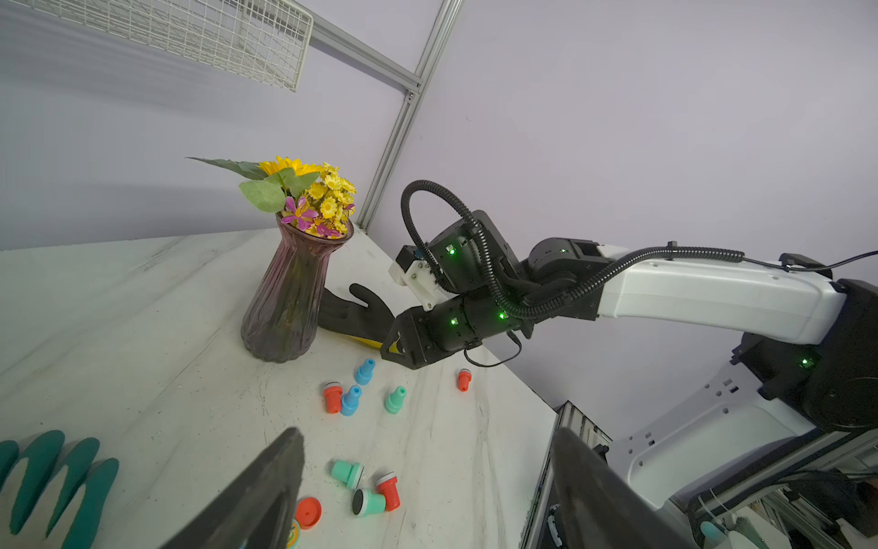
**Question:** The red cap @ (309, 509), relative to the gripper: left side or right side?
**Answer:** left

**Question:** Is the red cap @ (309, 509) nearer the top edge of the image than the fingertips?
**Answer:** no

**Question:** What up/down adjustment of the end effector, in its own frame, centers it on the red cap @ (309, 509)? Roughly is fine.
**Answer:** 29 centimetres down

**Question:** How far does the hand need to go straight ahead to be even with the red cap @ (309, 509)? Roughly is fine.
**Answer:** 13 centimetres

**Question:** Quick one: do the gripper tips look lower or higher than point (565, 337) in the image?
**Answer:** lower

